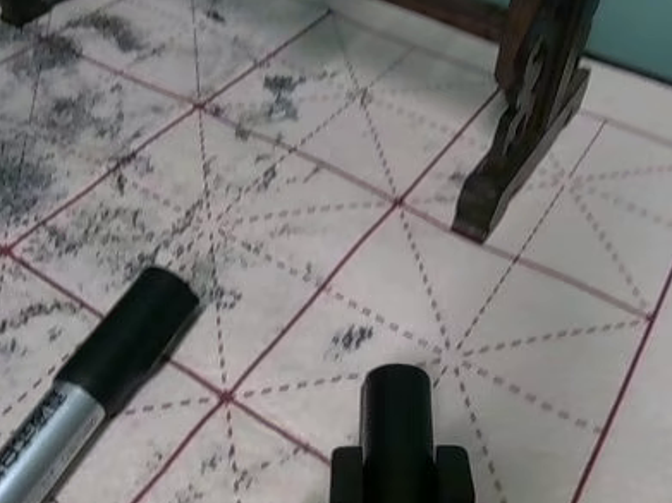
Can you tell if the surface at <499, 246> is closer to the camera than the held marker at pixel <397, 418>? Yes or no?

No.

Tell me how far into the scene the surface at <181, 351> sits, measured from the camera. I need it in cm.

21.0 centimetres or so.

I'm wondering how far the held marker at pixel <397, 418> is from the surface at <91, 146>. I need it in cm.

Looks like 18.1 centimetres.

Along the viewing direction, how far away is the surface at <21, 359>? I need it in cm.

Roughly 20.8 centimetres.

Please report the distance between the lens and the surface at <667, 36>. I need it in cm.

Approximately 30.8 centimetres.

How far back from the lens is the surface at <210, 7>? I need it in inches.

About 13.6 inches.

